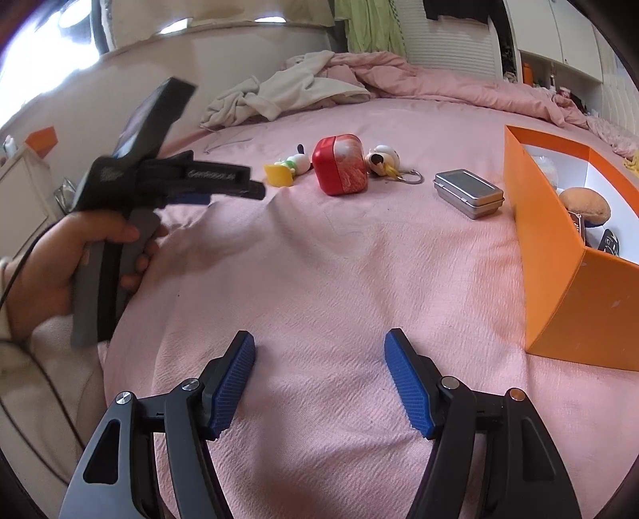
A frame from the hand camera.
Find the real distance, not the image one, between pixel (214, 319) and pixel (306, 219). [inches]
4.5 in
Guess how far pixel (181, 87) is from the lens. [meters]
Depth: 0.125 m.
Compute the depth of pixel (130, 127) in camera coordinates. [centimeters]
Approximately 11.3 cm.
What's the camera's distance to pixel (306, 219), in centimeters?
I'd estimate 20.6 cm.
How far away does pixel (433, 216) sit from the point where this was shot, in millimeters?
It's 174 mm away.
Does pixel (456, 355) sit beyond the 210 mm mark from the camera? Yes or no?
no
